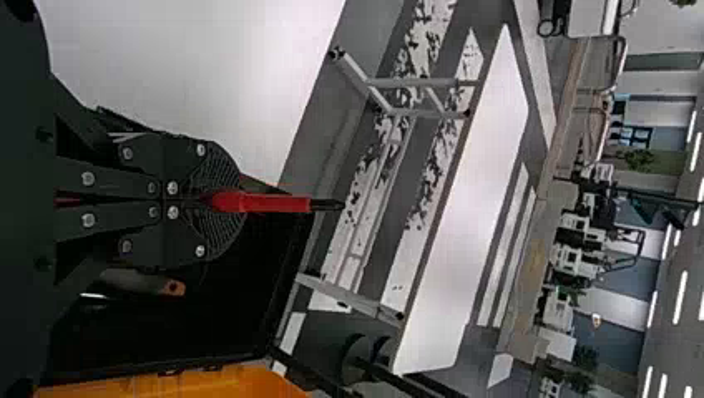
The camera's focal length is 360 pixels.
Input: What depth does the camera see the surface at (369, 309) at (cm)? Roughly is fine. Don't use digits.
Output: one hundred thirty-one centimetres
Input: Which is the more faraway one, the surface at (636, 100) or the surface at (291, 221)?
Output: the surface at (636, 100)
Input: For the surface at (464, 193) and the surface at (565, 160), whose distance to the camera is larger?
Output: the surface at (565, 160)
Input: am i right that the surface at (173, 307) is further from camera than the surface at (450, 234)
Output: no
